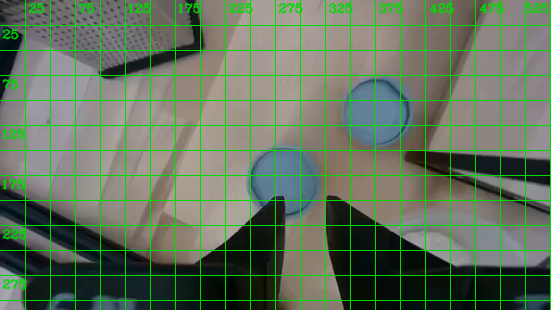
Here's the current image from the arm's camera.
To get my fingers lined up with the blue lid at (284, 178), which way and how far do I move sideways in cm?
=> left: 0.5
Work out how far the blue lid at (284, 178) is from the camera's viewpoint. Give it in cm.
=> 24.6
